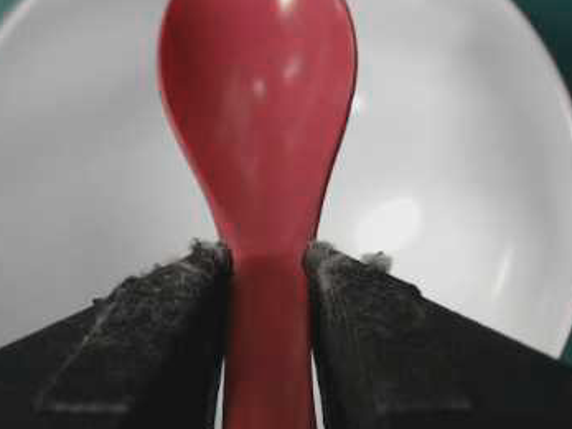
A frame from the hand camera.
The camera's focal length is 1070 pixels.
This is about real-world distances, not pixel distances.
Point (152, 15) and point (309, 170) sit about 137 mm from each other.
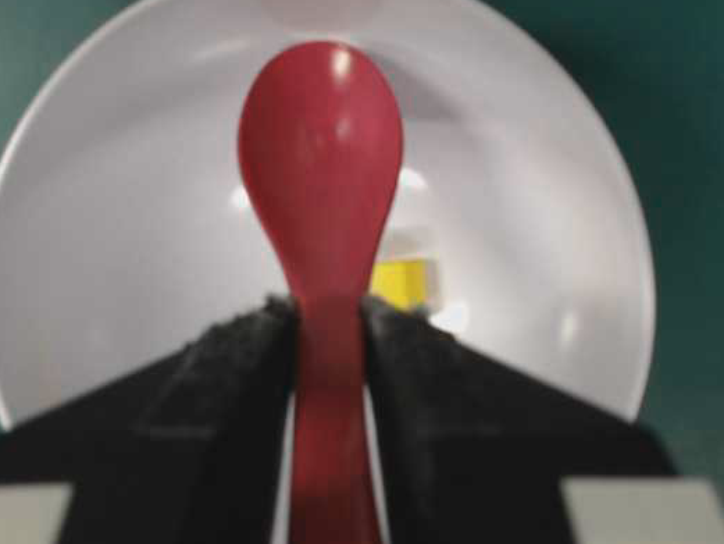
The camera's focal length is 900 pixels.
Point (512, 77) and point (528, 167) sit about 26 mm from each other.
